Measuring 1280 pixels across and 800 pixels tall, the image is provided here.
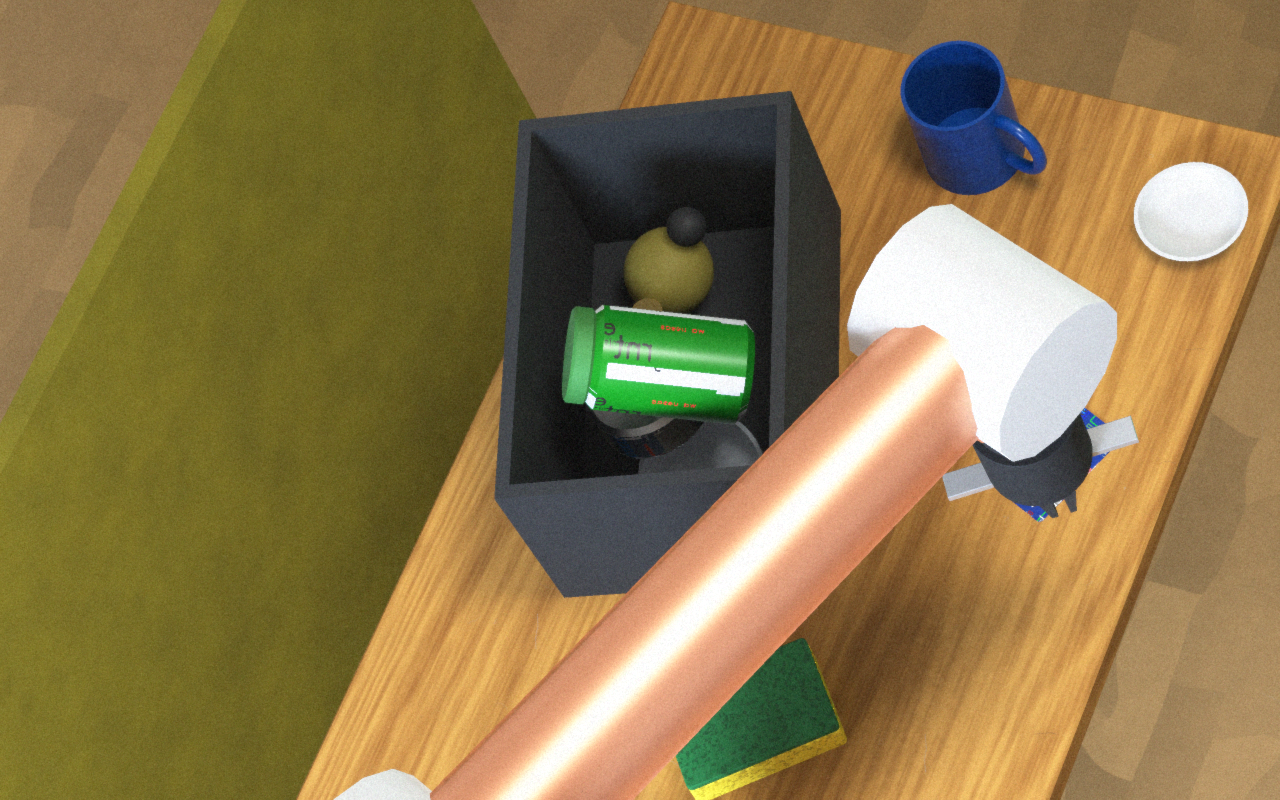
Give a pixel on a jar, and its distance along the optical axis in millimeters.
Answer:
(659,363), 2224 millimeters

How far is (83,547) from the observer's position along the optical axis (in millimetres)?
2419

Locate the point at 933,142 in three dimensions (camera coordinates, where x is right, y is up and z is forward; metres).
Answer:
(0.212, 0.186, 2.369)

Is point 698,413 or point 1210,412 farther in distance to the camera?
point 1210,412

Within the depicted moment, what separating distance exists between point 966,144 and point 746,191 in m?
0.17

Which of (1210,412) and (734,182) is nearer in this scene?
(734,182)

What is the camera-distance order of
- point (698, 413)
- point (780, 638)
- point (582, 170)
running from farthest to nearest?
point (582, 170), point (698, 413), point (780, 638)

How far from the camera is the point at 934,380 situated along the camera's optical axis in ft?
6.03

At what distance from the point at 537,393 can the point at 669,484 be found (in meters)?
0.16

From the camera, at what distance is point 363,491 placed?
279.3cm

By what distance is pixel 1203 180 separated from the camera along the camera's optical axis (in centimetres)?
237.0

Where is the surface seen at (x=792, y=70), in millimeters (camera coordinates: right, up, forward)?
(117, 253, 2516)

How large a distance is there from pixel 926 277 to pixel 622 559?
50.6cm

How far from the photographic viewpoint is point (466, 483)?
2.43m

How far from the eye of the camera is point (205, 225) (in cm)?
245.9

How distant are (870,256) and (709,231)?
127 mm

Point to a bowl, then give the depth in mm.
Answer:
[1191,211], 2366 mm

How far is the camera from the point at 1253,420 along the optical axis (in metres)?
3.25

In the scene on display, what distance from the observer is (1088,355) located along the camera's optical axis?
1877 mm
